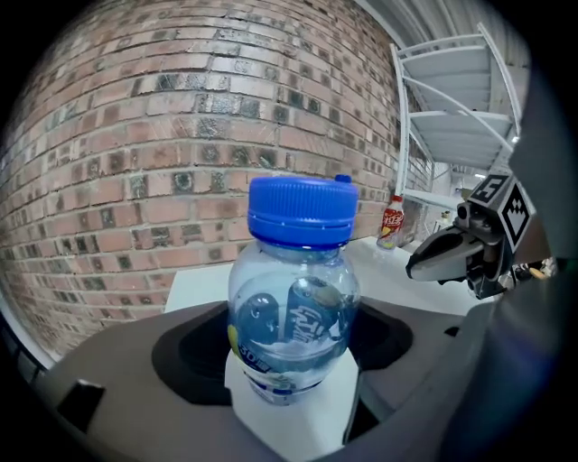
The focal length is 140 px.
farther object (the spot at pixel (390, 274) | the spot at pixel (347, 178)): The spot at pixel (390, 274).
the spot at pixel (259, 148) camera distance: 30cm.
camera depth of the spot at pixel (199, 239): 30cm.
